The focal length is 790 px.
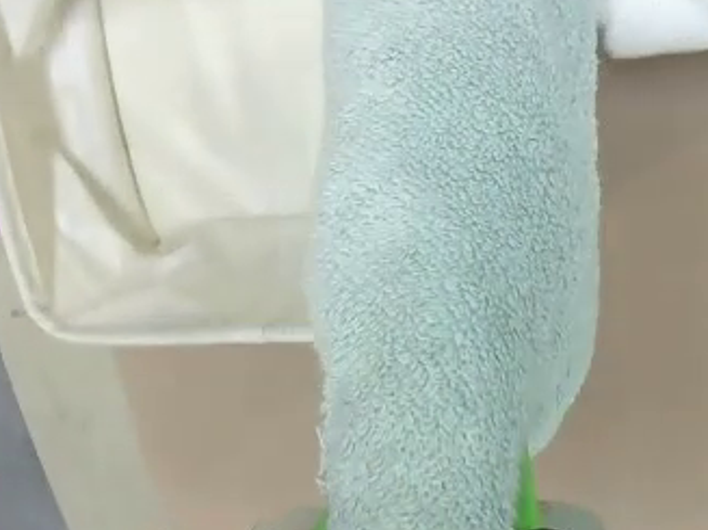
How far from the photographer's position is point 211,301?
389 mm

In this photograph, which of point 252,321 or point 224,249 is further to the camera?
point 224,249

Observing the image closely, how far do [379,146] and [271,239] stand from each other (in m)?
0.313

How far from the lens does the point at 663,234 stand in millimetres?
410

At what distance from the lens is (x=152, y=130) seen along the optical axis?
0.467 metres

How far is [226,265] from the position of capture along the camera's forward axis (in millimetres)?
427

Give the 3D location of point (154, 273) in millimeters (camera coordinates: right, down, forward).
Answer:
(-112, 5, 432)

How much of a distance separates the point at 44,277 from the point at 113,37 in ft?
0.502

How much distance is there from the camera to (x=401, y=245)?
12.5 centimetres

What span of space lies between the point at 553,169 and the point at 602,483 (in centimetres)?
39.2

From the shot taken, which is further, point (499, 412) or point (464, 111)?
point (464, 111)

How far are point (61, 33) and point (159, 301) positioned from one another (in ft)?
0.579

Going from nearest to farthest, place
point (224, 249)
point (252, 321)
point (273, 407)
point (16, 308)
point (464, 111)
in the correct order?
point (464, 111)
point (252, 321)
point (224, 249)
point (273, 407)
point (16, 308)

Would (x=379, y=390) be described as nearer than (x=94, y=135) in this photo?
Yes

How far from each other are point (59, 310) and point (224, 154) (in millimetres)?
133

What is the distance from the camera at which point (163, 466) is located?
1.866 ft

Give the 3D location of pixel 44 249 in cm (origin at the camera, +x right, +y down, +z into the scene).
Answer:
(-17.3, -0.8, 41.4)

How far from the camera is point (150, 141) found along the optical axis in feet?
1.541

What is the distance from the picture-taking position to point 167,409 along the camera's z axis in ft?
1.796

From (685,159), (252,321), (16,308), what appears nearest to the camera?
(252,321)

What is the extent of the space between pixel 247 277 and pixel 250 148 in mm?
89

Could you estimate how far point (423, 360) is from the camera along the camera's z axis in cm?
11.6

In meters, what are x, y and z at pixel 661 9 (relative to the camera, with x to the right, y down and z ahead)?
(0.130, -0.109, 0.304)
